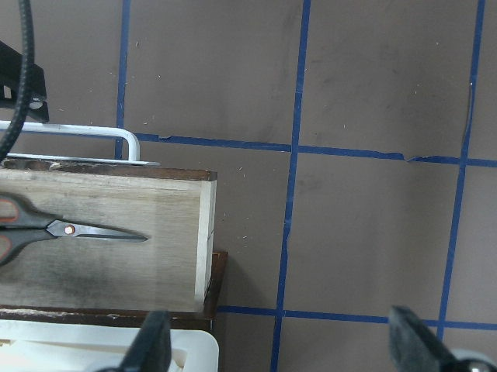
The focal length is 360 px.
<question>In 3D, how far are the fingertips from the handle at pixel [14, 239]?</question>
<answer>I estimate 11.0 inches.</answer>
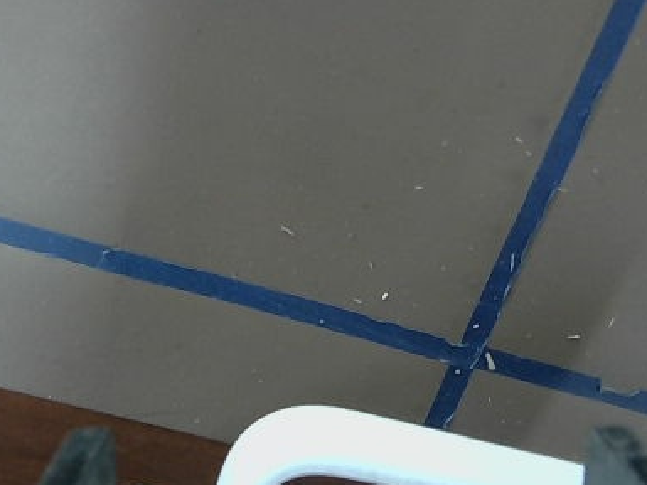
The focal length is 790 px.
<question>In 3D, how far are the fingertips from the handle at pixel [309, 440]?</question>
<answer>I estimate 0.4 inches.</answer>
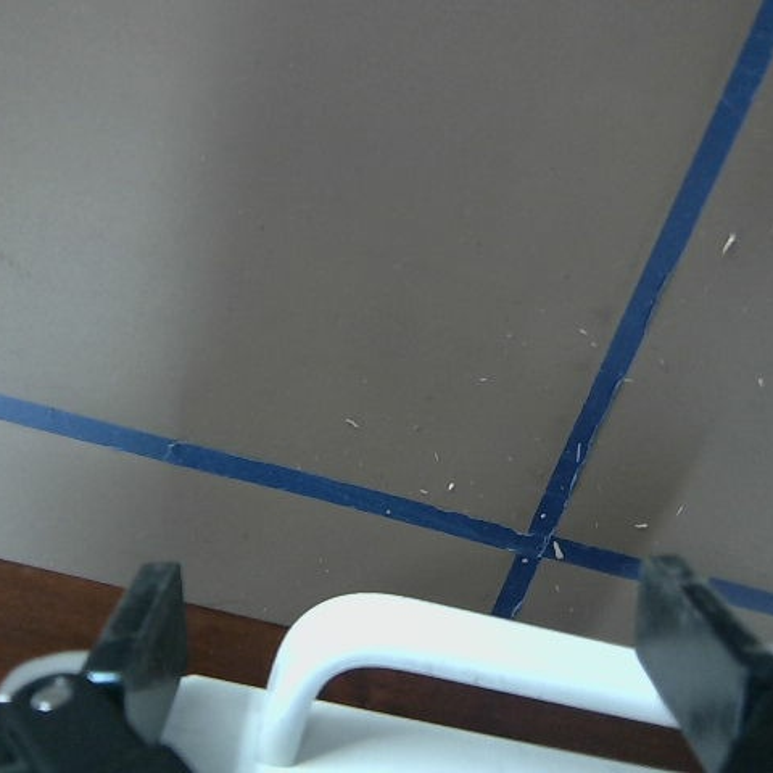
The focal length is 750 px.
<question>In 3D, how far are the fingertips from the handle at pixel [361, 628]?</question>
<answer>I estimate 0.7 inches.</answer>
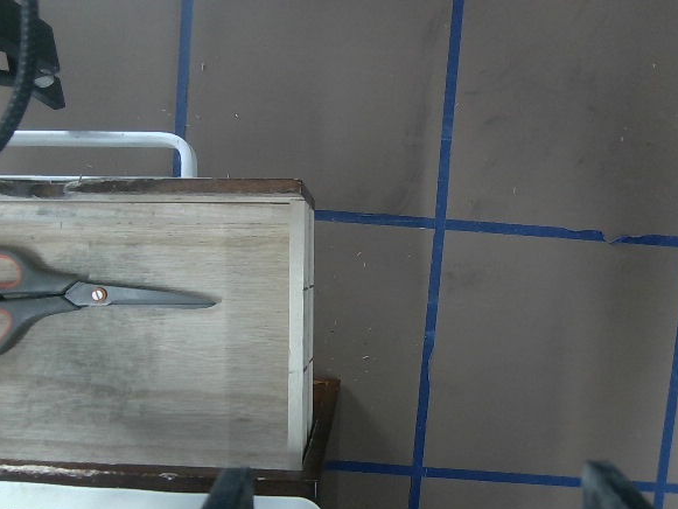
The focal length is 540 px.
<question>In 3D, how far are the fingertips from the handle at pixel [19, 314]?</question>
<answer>I estimate 11.3 inches.</answer>
